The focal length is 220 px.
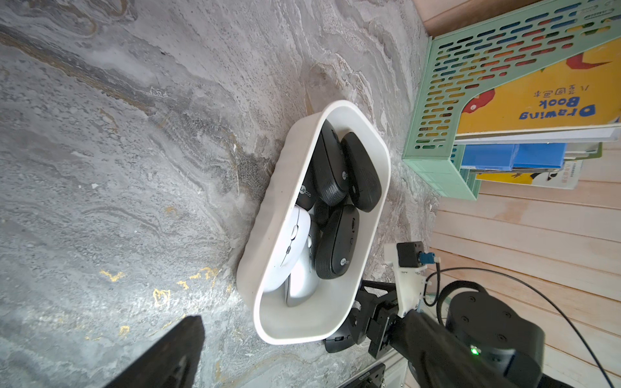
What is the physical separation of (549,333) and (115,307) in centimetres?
83.9

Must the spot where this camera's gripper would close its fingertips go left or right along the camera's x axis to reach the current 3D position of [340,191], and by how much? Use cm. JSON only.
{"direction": "right", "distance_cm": 4.0}

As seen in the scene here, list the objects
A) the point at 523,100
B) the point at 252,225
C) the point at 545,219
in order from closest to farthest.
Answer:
the point at 252,225
the point at 523,100
the point at 545,219

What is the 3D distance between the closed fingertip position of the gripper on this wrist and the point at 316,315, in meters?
0.210

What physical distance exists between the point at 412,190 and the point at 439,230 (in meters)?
0.282

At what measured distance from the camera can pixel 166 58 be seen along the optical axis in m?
0.173

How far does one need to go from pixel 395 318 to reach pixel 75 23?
1.309 ft

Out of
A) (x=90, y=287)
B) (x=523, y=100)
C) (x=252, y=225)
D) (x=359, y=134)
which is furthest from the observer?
(x=523, y=100)

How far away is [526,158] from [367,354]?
1.589 ft

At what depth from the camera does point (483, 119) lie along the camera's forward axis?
0.373 m

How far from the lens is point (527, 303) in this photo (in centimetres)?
54.6

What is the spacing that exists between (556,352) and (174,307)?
80.5 centimetres

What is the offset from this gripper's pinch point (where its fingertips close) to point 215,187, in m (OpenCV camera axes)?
(-0.087, -0.060, 0.118)

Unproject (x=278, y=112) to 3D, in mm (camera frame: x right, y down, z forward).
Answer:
(-30, -92, 248)

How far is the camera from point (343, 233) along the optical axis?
270 millimetres

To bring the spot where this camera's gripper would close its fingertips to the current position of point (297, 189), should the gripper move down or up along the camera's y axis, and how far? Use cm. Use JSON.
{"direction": "up", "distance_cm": 5.8}

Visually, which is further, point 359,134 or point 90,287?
point 359,134

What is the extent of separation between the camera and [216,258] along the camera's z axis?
224 mm

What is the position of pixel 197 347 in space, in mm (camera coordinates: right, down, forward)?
(-45, 58, 91)

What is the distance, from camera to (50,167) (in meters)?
0.141

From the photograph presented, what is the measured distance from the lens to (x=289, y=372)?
322 mm

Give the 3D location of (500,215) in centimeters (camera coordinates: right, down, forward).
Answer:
(55.0, 4.4, 61.0)

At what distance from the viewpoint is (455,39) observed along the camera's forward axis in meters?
0.436

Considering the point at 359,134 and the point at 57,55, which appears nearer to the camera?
the point at 57,55

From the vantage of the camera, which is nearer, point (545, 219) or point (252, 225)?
point (252, 225)

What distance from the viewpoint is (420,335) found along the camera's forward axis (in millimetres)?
89

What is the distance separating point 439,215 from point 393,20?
1.836 feet
